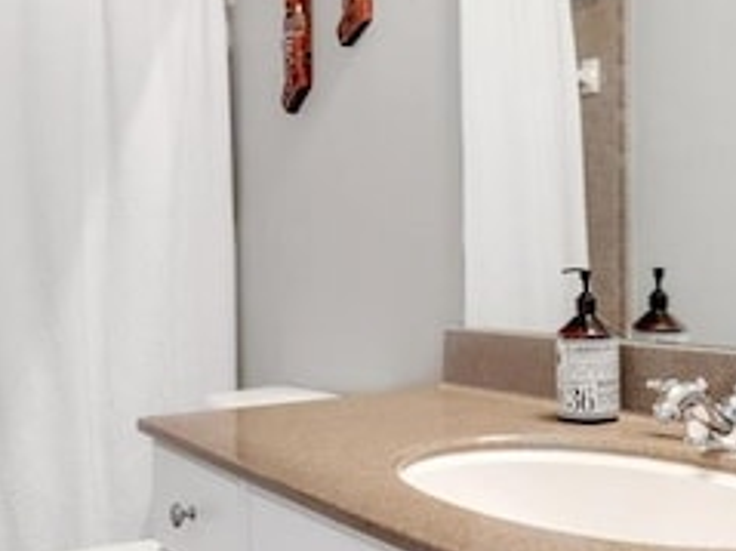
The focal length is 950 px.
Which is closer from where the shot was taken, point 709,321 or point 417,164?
point 709,321

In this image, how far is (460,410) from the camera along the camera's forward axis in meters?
1.40

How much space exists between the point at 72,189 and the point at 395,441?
4.42ft

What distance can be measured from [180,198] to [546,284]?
1.13m

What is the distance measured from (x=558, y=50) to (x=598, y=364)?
491 mm

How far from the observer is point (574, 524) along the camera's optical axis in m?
1.10

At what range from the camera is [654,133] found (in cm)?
129

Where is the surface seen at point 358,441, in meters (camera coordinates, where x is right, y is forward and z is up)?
(-0.01, 1.18, -0.21)

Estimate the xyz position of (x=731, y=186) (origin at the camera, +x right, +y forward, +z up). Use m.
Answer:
(0.46, 1.19, 0.11)

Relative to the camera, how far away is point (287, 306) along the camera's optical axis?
2227mm

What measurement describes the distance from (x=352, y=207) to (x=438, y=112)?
0.34 meters

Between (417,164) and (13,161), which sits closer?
(417,164)

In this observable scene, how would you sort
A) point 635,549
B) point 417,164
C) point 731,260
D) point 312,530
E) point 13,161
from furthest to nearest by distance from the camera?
1. point 13,161
2. point 417,164
3. point 731,260
4. point 312,530
5. point 635,549

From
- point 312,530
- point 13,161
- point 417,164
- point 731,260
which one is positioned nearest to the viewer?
point 312,530

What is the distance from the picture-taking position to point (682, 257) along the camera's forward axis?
1.26 meters

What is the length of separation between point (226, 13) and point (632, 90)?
139cm

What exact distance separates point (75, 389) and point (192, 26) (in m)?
0.92

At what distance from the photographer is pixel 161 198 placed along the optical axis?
7.59 ft

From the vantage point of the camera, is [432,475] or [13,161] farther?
[13,161]

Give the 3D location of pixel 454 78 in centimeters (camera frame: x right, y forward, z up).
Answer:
(15, 165, 34)

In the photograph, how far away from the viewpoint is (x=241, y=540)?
113 centimetres

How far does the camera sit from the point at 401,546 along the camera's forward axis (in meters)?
0.81

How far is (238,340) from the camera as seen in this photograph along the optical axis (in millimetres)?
2457
